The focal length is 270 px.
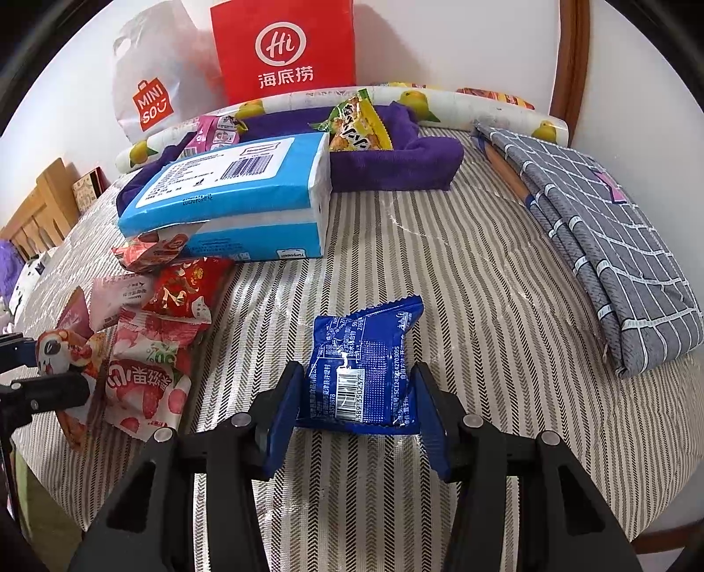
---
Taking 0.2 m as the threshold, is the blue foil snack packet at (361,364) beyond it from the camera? Nope
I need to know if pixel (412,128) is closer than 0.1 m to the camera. Nope
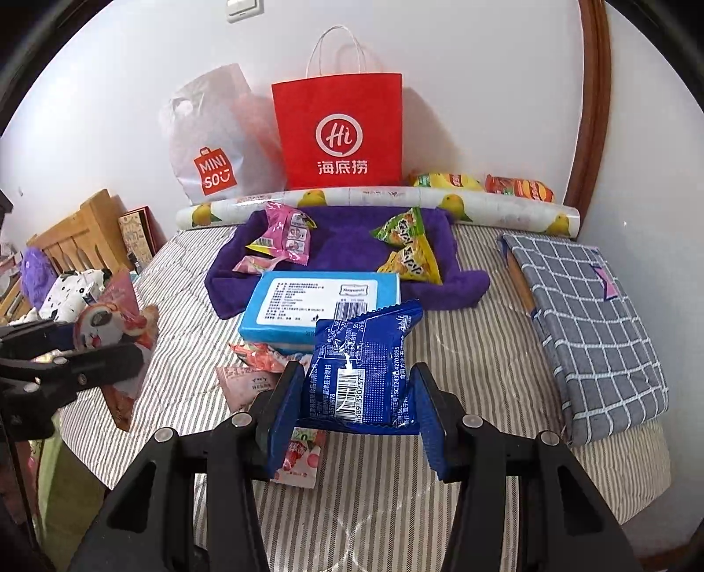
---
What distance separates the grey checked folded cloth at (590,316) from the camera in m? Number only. 0.271
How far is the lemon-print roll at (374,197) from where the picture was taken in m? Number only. 0.447
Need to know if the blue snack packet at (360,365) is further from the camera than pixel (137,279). Nope
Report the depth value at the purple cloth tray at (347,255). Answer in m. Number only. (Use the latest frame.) 0.407
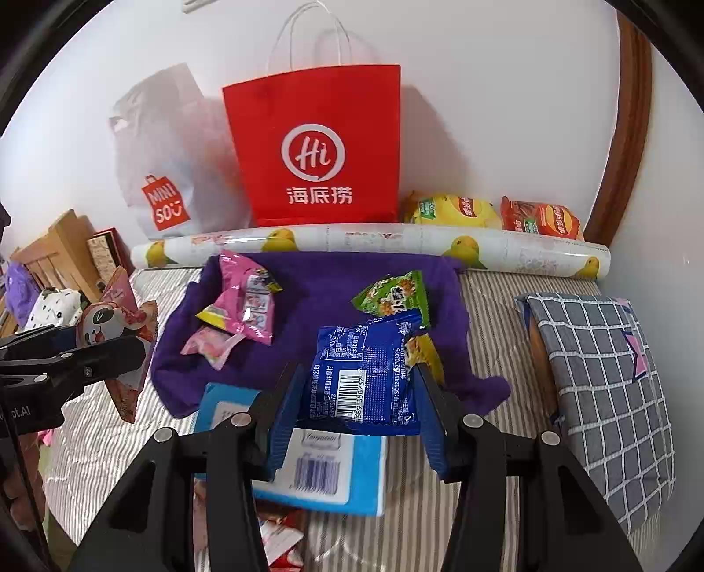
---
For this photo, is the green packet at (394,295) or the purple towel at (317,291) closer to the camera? green packet
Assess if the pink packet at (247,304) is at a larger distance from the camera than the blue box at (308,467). Yep
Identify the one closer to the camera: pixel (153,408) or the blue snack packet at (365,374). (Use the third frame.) blue snack packet at (365,374)
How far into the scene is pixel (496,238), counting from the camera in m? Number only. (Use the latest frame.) 0.331
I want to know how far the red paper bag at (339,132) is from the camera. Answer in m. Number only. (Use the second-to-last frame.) 0.412
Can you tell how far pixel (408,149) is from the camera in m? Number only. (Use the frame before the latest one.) 0.530
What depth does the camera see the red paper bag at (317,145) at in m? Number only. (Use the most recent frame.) 0.302
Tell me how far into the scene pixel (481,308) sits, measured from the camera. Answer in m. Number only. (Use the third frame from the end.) 0.145
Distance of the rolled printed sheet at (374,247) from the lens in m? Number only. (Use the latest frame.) 0.347
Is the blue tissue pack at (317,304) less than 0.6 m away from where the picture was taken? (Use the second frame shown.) Yep
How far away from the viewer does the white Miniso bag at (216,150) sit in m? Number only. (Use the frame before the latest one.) 0.412
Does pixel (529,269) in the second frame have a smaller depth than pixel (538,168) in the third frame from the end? Nope
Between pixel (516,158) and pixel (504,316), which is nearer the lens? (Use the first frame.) pixel (504,316)
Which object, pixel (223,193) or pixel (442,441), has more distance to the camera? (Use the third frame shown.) pixel (223,193)
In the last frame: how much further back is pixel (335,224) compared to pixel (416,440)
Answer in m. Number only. 0.128
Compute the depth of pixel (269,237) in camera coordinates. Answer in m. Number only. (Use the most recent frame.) 0.350
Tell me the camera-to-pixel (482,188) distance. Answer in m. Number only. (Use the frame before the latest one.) 0.512
